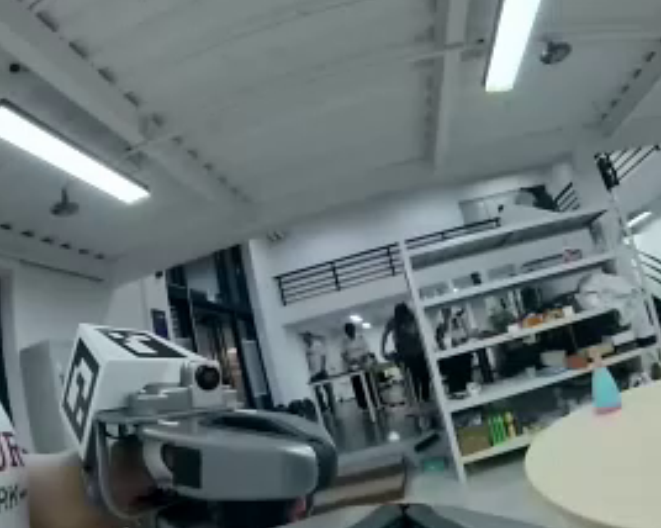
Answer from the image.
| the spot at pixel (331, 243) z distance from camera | 16.5 feet |
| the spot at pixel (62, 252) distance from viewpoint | 11.9 feet |
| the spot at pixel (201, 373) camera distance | 0.8 feet |
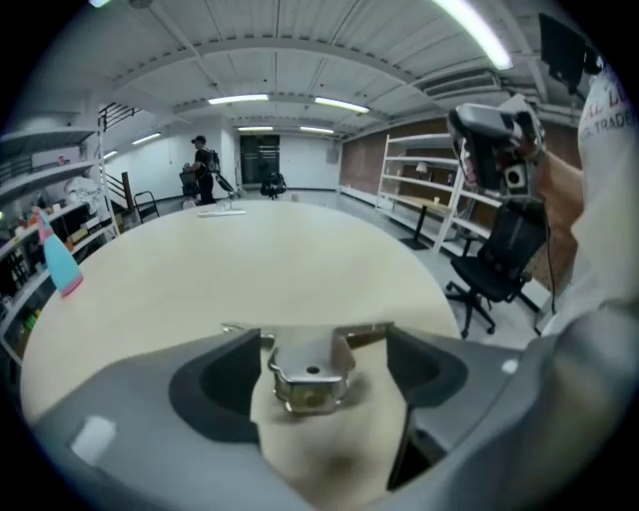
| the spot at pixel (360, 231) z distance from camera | 1.3 feet |
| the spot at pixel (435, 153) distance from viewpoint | 7.5 feet |
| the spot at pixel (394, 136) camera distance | 10.6 feet |
